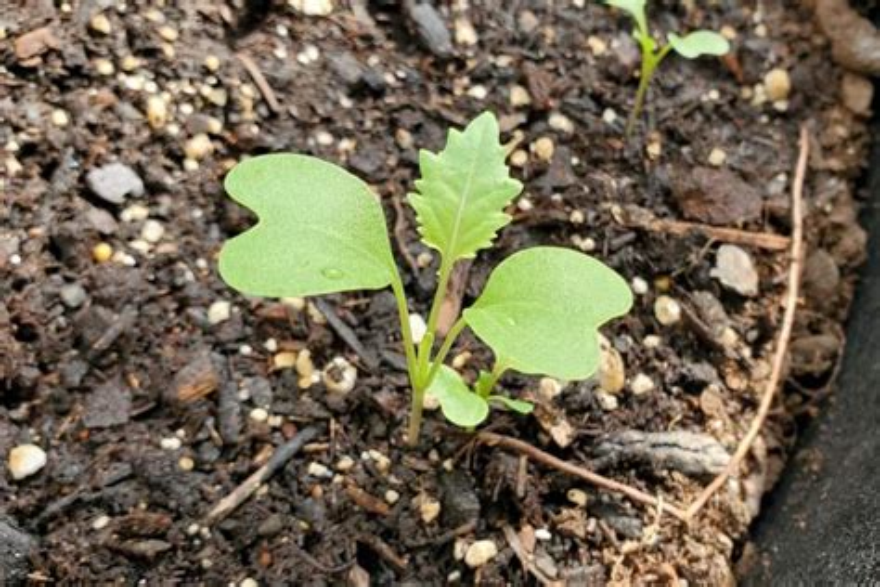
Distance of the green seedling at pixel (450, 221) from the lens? 15.2 cm.
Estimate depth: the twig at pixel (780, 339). 17.8 cm, roughly.
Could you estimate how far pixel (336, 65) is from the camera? I'd say 17.9 cm.
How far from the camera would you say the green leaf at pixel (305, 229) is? That's 15.1 cm.
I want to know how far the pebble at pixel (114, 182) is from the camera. It's about 16.7 cm away.
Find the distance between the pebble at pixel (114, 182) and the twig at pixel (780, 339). About 7.4 cm apart.
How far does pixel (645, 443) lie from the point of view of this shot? It's 16.6 cm away.
